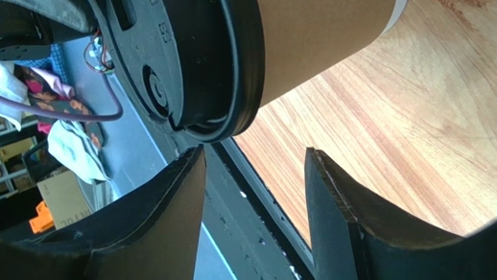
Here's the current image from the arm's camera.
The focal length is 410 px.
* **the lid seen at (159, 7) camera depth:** 10cm
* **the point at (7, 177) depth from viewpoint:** 420cm
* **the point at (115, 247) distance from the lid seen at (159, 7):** 6cm
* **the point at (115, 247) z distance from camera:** 6cm
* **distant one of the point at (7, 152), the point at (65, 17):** the point at (7, 152)
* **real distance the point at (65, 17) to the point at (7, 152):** 477cm
